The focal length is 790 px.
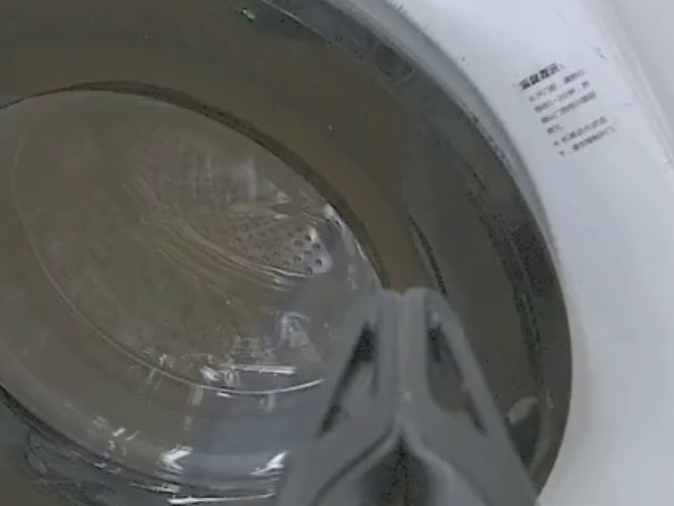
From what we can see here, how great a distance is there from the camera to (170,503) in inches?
22.59

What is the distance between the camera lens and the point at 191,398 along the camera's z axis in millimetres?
581

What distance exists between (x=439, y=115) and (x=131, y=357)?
33.2 cm

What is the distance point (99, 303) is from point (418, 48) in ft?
1.020

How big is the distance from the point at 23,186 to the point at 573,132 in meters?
0.325

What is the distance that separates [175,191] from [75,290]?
0.398 ft

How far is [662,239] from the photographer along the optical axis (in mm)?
401

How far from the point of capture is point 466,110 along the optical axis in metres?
0.337

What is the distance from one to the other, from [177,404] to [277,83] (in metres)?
0.311

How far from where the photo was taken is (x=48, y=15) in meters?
0.377

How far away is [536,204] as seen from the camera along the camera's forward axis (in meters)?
0.366

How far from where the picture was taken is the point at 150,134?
17.81 inches

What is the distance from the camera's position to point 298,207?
1.526 feet

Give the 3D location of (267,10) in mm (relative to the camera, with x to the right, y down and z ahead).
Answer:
(-29, -102, 332)

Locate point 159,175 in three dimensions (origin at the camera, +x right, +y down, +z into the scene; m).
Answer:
(-0.105, -0.046, 0.473)

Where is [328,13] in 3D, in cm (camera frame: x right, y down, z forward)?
(-0.3, -9.9, 32.7)

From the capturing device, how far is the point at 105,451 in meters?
0.590
